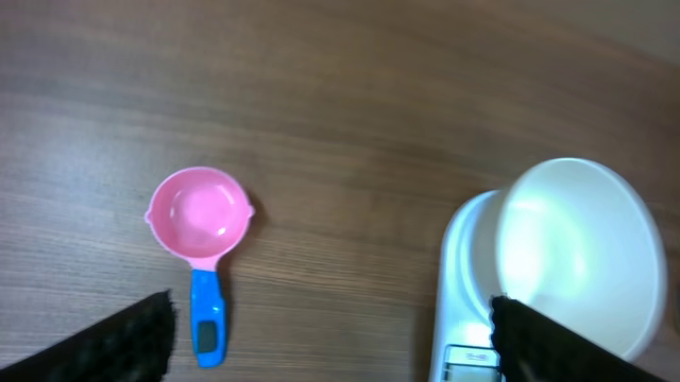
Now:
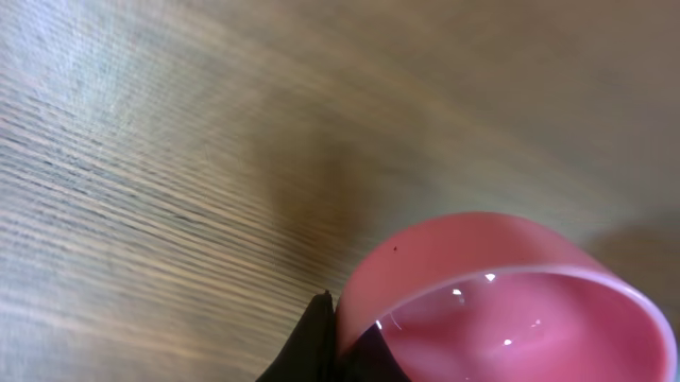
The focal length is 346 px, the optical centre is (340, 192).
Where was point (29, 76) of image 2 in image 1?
[81, 159]
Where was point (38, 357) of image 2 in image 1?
[95, 263]
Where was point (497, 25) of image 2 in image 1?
[260, 92]
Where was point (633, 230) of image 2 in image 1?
[386, 160]
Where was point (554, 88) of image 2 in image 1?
[300, 107]
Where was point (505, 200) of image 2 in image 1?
[294, 161]
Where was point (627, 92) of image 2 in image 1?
[345, 98]
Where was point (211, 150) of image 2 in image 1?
[148, 169]
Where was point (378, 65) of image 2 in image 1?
[209, 121]
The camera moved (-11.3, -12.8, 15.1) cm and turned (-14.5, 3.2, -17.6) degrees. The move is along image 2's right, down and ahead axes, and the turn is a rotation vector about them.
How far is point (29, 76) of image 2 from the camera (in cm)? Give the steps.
Same point in image 1: (81, 159)
Lens distortion: small
Corrected for the turn = (81, 159) rotated by (14.5, -3.2, 17.6) degrees = (63, -30)
Parallax in y = -30 - 76 = -106 px
Pixels from centre = -30 - 192 = -222 px
Depth = (focal length * move down - pixels from centre * move ahead) / parallax = (346 * (-12.8) - (-222) * 15.1) / (-106) = (-4428.8 - (-3352.2)) / (-106) = -1076.6 / (-106) = 10.2 cm
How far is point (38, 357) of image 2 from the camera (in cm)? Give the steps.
Same point in image 1: (95, 263)
Lens distortion: small
Corrected for the turn = (95, 263) rotated by (14.5, -3.2, 17.6) degrees = (66, 93)
Parallax in y = 93 - 357 = -264 px
Pixels from centre = 93 - 192 = -99 px
Depth = (focal length * move down - pixels from centre * move ahead) / parallax = (346 * (-12.8) - (-99) * 15.1) / (-264) = (-4428.8 - (-1494.9)) / (-264) = -2933.9 / (-264) = 11.1 cm
